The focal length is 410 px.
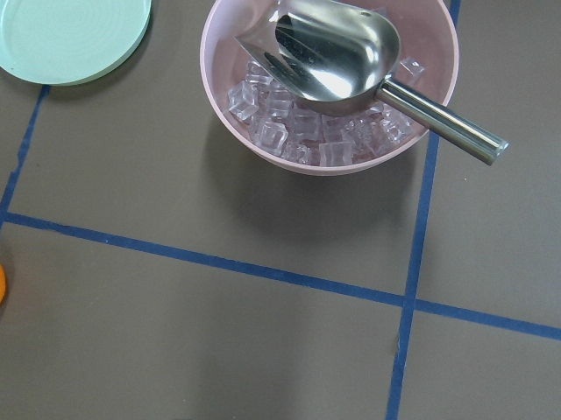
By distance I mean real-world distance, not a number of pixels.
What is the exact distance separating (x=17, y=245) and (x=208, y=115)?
0.734ft

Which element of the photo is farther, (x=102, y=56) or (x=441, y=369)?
(x=102, y=56)

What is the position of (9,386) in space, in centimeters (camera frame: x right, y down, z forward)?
(-24.5, 16.0, 36.3)

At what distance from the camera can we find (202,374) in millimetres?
358

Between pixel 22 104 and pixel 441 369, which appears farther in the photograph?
pixel 22 104

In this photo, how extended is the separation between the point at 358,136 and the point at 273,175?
0.094 meters

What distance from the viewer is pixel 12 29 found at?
1.430ft

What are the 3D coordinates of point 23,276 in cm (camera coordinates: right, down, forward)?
(-24.5, 6.4, 38.3)

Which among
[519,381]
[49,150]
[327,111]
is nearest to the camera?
[327,111]

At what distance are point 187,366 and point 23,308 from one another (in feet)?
0.540

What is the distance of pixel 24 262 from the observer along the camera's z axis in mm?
386

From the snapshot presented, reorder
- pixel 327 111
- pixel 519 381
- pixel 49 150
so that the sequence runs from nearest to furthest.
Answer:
pixel 327 111 < pixel 519 381 < pixel 49 150

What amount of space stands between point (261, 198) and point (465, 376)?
23.9cm

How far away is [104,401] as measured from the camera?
357 mm

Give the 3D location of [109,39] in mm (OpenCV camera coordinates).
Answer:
(-182, -179, 428)

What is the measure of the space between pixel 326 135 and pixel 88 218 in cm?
24.1

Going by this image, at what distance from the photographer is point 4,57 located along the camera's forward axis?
1.387 ft

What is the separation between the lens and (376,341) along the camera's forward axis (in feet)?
1.172

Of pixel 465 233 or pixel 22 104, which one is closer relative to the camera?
pixel 465 233

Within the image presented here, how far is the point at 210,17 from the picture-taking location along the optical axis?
12.84 inches

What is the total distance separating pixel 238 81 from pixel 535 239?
305 mm

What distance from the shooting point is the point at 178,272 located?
0.378 meters

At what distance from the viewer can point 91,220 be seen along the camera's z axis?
0.391m
